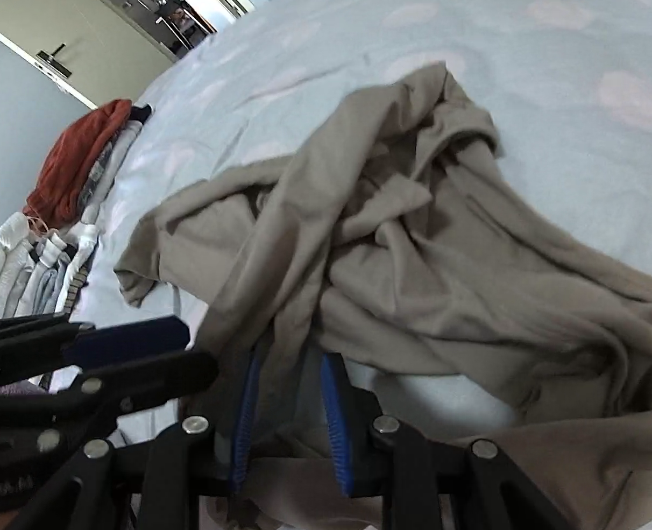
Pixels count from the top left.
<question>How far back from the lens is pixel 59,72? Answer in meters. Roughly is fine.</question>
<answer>1.23 m</answer>
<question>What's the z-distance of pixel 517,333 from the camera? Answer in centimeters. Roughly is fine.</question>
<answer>11 cm</answer>
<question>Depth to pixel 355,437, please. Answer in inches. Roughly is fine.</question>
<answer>3 in</answer>
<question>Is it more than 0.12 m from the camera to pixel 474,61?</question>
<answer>yes</answer>
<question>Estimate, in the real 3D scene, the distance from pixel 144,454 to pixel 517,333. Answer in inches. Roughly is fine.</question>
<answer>5 in</answer>
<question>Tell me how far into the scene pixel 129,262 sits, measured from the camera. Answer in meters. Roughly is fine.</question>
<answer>0.26 m</answer>
